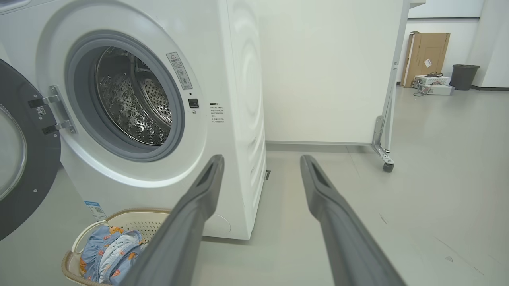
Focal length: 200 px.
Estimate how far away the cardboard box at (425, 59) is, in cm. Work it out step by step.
True size ≈ 44.5 cm
Endpoints: (406, 56), (443, 62)
Size in pixels = √((443 - 406)² + (62 - 56)²) = 37 px
Distance from the camera = focal length × true size / size in pixels = 200 × 44.5 / 37 = 240.5 cm
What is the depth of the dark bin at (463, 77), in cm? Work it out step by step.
True size ≈ 27.5 cm
Endpoints: (462, 89), (466, 64)
Size in pixels = √((466 - 462)² + (89 - 64)²) = 25 px
Distance from the camera = focal length × true size / size in pixels = 200 × 27.5 / 25 = 220.0 cm
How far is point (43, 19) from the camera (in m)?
0.39
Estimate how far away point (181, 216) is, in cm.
7.2
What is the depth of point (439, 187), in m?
0.80
